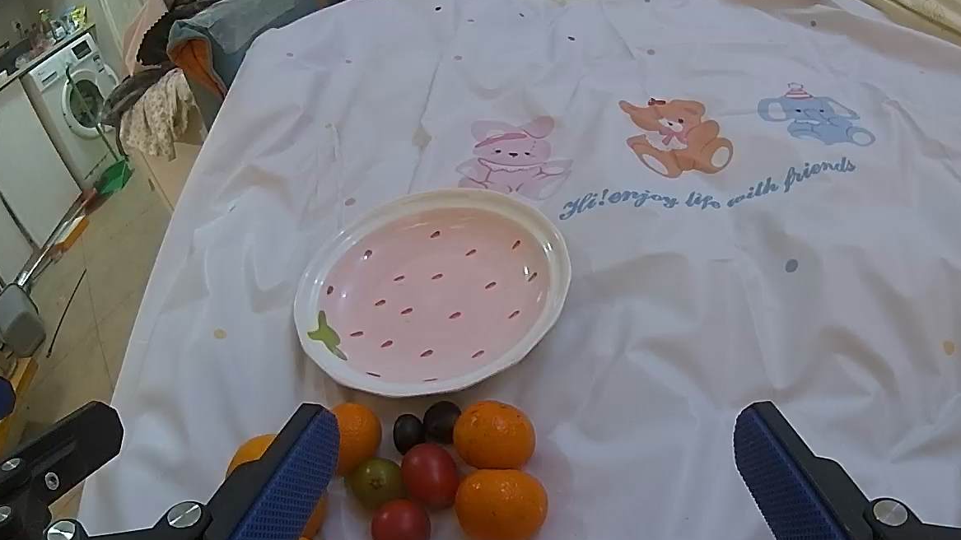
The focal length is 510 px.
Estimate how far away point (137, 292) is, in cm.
126.8
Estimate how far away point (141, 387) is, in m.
0.30
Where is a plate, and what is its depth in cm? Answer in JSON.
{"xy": [440, 289], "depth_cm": 37.8}
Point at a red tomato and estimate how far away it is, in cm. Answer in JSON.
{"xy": [431, 479], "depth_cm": 24.4}
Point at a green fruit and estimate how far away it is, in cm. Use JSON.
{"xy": [375, 482], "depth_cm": 24.2}
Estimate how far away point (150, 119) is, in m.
0.70
